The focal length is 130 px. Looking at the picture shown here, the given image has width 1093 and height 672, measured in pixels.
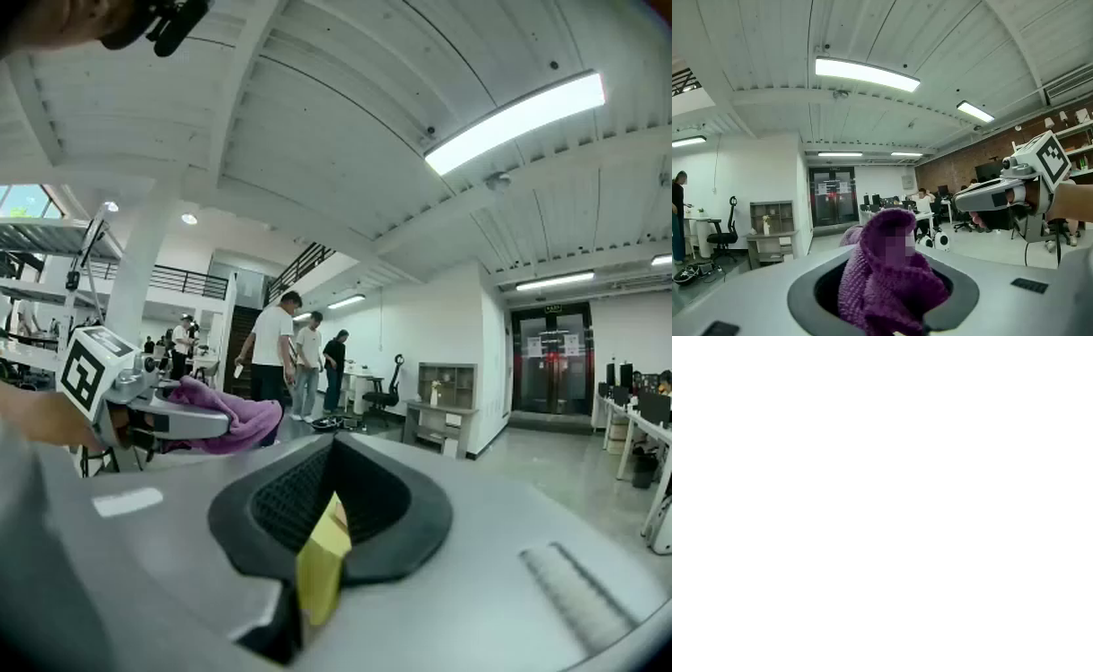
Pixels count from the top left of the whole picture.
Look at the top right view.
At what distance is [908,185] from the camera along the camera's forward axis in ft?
16.889

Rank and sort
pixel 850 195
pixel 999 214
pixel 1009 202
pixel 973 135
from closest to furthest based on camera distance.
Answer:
1. pixel 1009 202
2. pixel 999 214
3. pixel 973 135
4. pixel 850 195

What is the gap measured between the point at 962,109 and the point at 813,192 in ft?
16.342

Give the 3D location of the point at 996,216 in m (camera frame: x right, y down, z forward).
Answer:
(0.190, 0.078, 0.176)

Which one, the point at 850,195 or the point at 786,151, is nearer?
the point at 786,151

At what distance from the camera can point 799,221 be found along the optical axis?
233.5cm

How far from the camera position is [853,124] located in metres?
2.956

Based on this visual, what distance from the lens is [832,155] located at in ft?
11.179

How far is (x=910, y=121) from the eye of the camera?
3129 mm

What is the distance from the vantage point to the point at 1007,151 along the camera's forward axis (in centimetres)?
298.6

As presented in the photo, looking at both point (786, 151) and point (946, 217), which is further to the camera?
point (946, 217)

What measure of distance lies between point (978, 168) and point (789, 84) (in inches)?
182.73

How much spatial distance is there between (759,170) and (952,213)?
5.464 m

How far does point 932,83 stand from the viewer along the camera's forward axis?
76.43 inches

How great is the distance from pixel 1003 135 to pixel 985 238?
2919mm

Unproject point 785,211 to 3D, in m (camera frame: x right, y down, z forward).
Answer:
(-1.868, 0.804, 2.197)

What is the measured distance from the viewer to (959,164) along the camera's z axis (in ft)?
14.565

